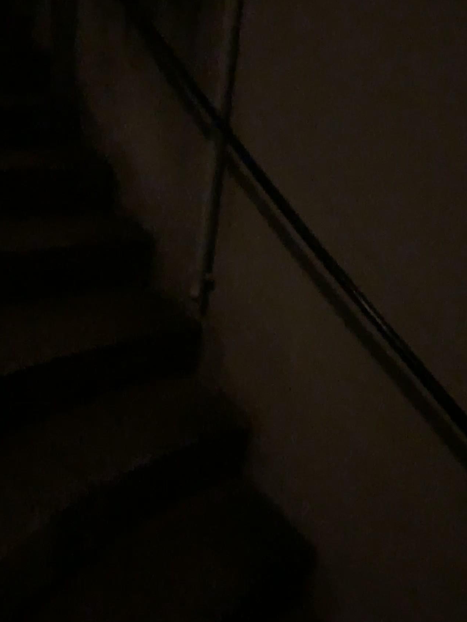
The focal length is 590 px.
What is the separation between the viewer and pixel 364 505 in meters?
1.36

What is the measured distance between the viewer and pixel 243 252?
64.4 inches

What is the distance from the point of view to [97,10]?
214cm

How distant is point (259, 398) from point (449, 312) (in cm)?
66

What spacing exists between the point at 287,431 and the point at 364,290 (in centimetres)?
47

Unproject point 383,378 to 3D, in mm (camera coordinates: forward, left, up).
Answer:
(1277, -322, -146)

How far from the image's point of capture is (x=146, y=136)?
196cm

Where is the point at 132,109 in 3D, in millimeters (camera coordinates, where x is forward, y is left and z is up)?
(2000, 341, 684)

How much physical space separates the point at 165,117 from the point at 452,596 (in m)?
1.50

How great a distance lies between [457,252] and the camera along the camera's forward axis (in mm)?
1095

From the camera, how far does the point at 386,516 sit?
51.5 inches

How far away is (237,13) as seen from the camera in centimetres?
150

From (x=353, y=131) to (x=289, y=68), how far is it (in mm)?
256

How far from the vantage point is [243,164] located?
1.58 m

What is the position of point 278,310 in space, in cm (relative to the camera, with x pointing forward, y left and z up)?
(154, -12, 0)

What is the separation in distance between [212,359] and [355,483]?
616mm

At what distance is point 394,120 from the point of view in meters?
1.17
